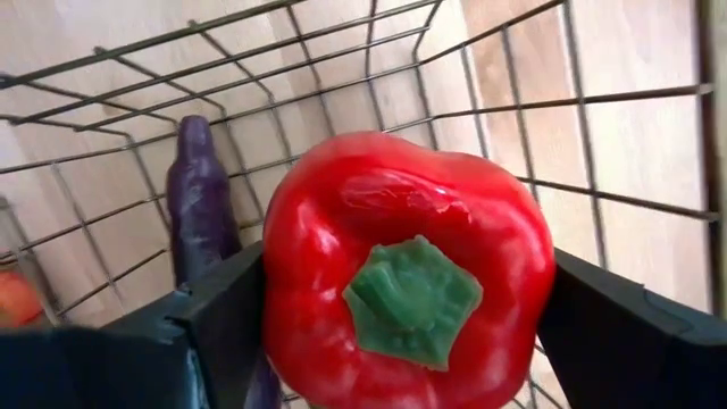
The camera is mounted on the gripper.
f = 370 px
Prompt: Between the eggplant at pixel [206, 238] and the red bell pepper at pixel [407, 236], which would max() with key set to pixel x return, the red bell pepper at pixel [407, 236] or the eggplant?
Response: the red bell pepper

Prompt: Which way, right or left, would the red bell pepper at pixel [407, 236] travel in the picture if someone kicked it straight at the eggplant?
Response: left

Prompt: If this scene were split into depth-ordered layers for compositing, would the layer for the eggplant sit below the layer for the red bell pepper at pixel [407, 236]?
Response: yes

